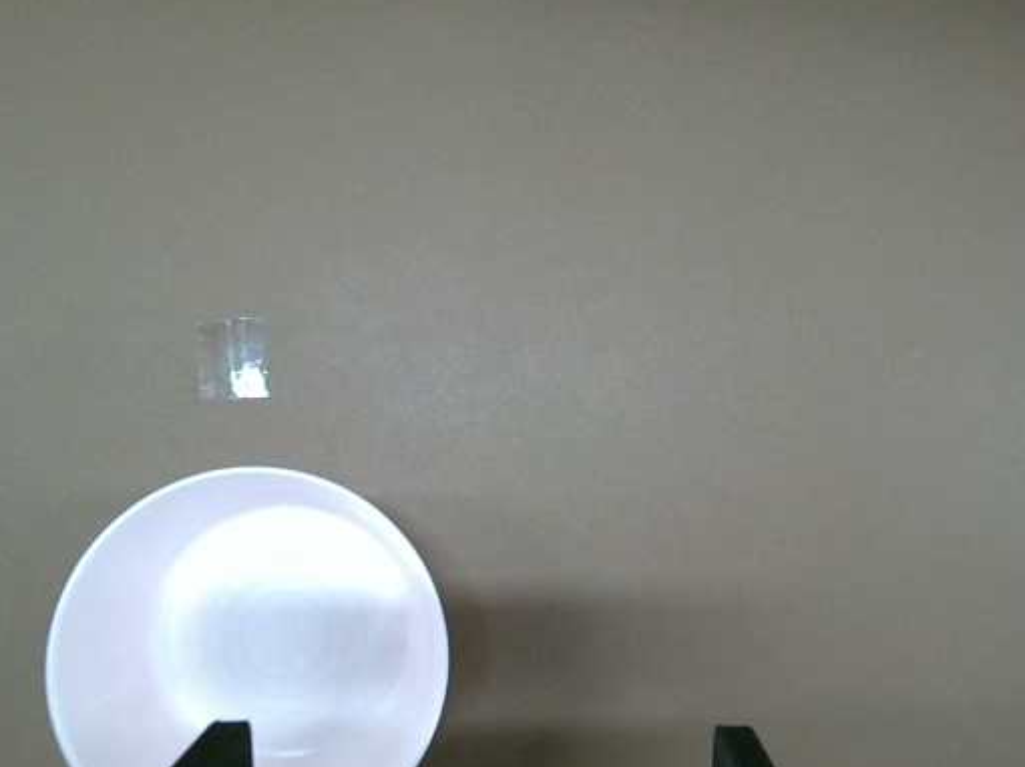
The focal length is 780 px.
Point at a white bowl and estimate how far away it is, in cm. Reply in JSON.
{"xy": [258, 597], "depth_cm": 28.0}
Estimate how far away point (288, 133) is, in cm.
29.1
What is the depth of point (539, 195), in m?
0.298
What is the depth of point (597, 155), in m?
0.301
